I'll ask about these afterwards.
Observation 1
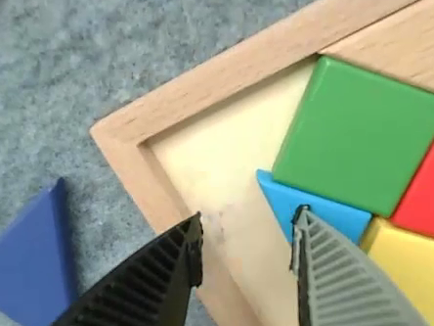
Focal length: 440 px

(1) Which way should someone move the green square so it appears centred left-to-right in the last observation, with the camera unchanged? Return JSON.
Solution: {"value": "left"}
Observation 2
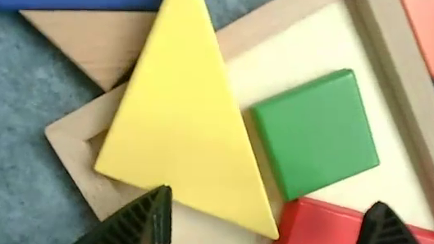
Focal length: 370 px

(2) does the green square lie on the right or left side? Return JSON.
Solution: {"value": "right"}
